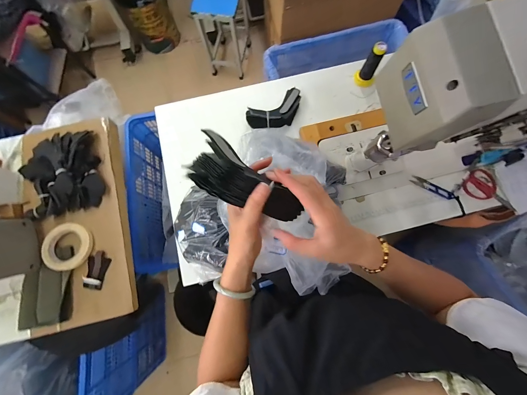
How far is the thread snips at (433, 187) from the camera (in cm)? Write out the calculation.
Edge pixels: (411, 176), (457, 197)
Actual size: about 13.8 cm
Apparent size = sqrt((457 - 411)^2 + (197 - 176)^2) = 51 px
Focal length: about 240 px
Depth = focal length * actual size / apparent size = 240 * 13.8 / 51 = 64.9 cm
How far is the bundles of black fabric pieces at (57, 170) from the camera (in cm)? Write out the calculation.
Edge pixels: (20, 174), (100, 158)
Actual size: about 21.7 cm
Apparent size = sqrt((100 - 20)^2 + (174 - 158)^2) = 82 px
Depth = focal length * actual size / apparent size = 240 * 21.7 / 82 = 63.5 cm
